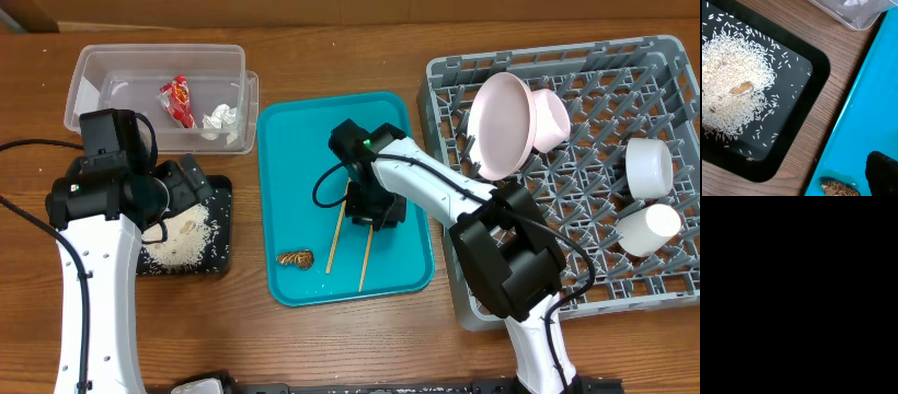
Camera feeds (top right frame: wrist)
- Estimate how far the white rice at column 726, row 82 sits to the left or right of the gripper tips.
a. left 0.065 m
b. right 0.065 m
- a
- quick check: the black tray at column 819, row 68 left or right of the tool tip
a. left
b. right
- b
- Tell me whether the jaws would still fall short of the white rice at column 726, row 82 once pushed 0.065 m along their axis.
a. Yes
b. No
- a
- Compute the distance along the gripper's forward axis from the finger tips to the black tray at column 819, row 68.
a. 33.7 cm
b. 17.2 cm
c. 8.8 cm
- b
